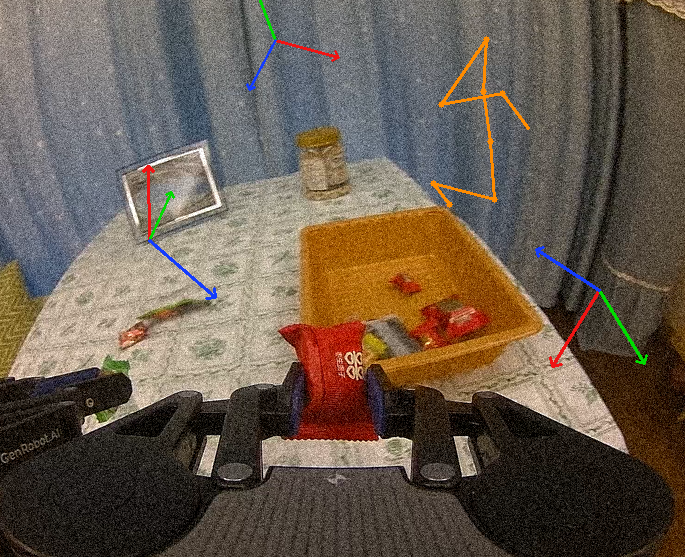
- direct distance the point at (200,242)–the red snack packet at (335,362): 58 centimeters
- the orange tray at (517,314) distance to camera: 30 centimeters
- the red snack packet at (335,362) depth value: 14 centimeters
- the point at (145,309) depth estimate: 48 centimeters
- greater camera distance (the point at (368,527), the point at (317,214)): The point at (317,214)
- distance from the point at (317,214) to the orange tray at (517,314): 45 centimeters
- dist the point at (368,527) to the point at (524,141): 130 centimeters
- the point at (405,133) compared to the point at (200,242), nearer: The point at (200,242)
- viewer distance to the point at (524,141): 105 centimeters
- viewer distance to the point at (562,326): 131 centimeters
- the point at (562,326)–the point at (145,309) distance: 154 centimeters
